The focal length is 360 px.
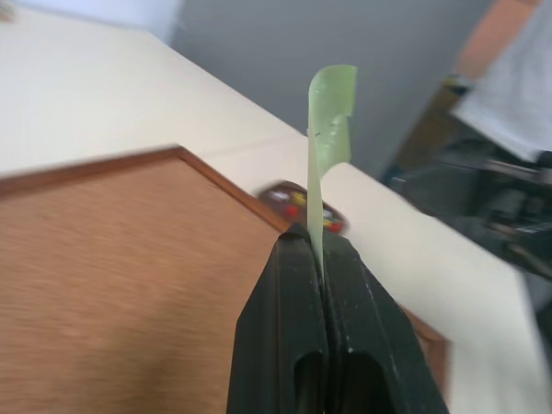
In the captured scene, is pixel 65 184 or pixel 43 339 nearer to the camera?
pixel 43 339

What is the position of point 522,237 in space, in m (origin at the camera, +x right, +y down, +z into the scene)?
(0.111, 0.014, 0.160)

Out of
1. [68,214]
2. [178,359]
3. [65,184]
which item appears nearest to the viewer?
[178,359]

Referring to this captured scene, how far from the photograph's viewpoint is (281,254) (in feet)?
0.246

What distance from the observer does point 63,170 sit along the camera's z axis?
0.235 m

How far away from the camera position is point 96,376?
14.6cm

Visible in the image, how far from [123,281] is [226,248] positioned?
0.079m

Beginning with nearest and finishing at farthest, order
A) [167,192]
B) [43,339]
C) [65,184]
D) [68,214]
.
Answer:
1. [43,339]
2. [68,214]
3. [65,184]
4. [167,192]

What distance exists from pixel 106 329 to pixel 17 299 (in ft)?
0.130

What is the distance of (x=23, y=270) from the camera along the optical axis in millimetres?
169

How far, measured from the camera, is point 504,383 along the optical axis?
0.300 m

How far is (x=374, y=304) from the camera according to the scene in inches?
2.58

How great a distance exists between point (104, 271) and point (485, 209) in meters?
0.199

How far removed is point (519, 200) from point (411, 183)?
2.06 inches

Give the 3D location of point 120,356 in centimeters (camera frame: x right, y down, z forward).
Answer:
(-6.8, 6.5, 15.7)

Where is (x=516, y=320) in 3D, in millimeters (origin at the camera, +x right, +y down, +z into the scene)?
(281, 133, 415)

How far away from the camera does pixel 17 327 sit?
0.147 m

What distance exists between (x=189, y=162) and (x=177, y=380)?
20.8 cm

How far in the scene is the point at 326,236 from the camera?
8.3 centimetres

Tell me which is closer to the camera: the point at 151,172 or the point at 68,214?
the point at 68,214

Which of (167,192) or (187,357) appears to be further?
(167,192)

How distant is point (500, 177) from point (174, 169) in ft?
0.782

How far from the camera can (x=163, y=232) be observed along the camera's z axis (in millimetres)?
237
